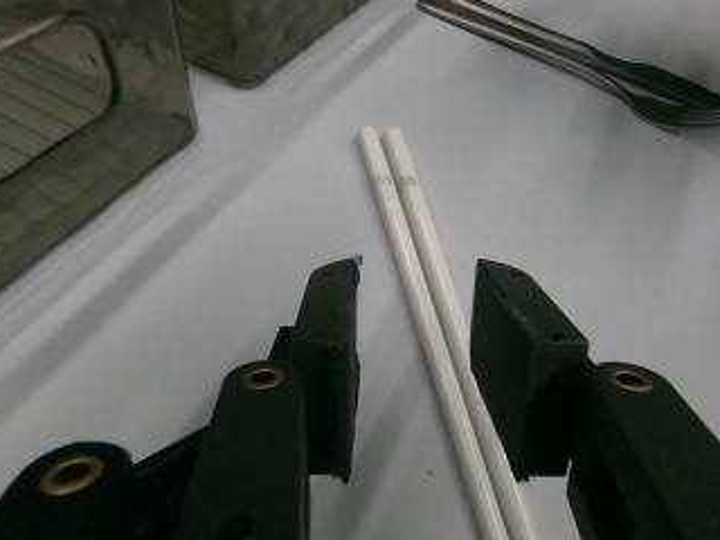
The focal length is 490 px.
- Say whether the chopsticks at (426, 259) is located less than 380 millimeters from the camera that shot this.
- Yes.
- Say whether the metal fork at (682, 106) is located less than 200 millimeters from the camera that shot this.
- No.
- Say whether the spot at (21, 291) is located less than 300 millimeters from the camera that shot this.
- Yes.
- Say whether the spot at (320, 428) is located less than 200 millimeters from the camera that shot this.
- Yes.
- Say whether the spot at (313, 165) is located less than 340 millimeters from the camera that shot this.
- Yes.
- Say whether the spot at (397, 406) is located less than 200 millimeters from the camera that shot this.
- Yes.
